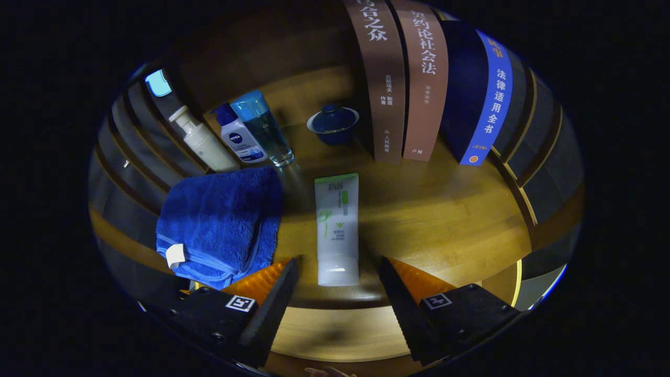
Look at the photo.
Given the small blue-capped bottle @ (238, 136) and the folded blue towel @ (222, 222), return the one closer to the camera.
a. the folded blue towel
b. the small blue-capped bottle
a
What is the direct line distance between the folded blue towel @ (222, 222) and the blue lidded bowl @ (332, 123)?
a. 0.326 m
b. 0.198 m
b
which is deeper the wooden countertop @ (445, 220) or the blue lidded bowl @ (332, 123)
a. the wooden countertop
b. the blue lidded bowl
b
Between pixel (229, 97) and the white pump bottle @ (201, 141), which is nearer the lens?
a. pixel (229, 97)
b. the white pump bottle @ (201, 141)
b
